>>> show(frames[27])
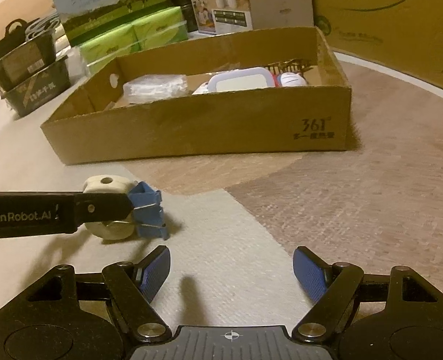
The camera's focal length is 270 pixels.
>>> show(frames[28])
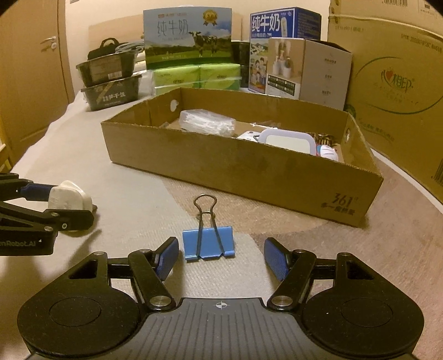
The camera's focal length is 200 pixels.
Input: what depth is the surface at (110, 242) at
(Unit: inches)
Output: 6.7in
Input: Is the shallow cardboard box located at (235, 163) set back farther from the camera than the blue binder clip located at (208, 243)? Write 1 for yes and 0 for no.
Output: 1
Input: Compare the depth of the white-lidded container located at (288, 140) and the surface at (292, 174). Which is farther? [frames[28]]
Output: the white-lidded container located at (288, 140)
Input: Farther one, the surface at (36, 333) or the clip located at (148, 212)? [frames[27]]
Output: the clip located at (148, 212)
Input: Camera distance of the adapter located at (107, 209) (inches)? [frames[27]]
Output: 6.1in
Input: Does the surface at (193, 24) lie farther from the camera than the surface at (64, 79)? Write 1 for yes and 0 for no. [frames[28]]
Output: 0
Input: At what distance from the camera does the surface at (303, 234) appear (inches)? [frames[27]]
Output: 7.3in
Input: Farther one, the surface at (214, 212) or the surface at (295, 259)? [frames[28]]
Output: the surface at (214, 212)
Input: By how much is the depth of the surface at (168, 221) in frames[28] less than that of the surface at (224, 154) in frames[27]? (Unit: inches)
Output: 2.7in
